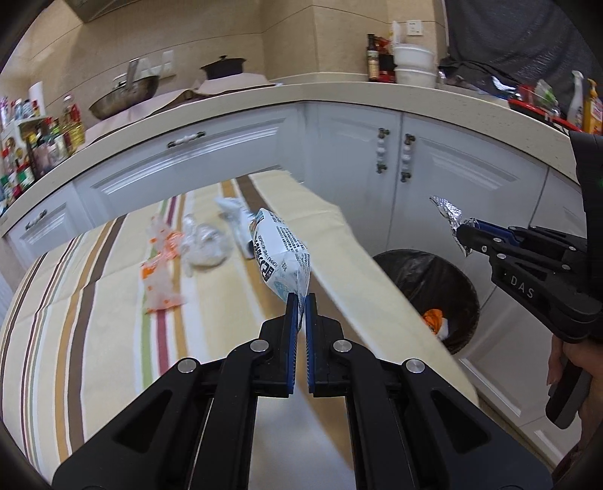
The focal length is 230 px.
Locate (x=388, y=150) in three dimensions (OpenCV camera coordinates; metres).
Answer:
(0.210, -0.228, 0.511)

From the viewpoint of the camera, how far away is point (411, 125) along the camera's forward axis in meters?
0.42

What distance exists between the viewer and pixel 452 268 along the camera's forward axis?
0.43 metres

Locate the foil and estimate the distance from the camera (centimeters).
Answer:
[448,215], 19.3 centimeters

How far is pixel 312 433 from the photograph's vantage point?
114 mm

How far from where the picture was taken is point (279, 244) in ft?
0.47

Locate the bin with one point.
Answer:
(425, 279)

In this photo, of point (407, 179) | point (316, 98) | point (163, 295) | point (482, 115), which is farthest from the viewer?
point (316, 98)

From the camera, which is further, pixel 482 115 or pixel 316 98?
pixel 316 98

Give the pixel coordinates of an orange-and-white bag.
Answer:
(159, 264)

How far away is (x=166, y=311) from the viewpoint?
20.0 cm

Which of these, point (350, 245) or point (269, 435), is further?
point (350, 245)

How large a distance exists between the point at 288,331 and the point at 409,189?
0.53m

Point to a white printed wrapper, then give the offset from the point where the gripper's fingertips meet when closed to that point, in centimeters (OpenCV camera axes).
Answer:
(281,260), offset (-1.2, -2.5, 0.5)

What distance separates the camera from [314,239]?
0.27 metres

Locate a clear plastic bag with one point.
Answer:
(205, 248)

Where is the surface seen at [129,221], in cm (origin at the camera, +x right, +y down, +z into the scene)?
(-34.1, -4.4, 36.6)

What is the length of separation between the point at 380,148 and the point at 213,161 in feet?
1.59

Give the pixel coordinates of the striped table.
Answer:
[94, 301]

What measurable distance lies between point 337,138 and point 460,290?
1.773 feet

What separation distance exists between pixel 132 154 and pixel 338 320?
675 millimetres

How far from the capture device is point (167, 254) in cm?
26.1

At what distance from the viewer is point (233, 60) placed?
0.68 metres
